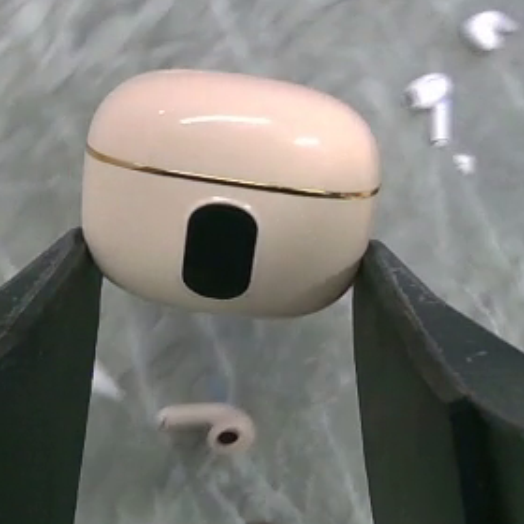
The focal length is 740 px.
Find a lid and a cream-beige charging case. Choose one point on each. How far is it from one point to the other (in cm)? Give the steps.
Lid: pixel (210, 126), depth ≈ 12.2 cm
Cream-beige charging case: pixel (231, 186), depth ≈ 12.3 cm
Difference across the image ≈ 1.1 cm
Depth difference = 12.3 − 12.2 = 0.1 cm
Straight-line distance = √(difference across the image² + depth difference²) = √(1.1² + 0.1²) = 1.1 cm
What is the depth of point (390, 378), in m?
0.108
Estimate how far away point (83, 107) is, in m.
0.269
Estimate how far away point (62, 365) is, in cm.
11.1
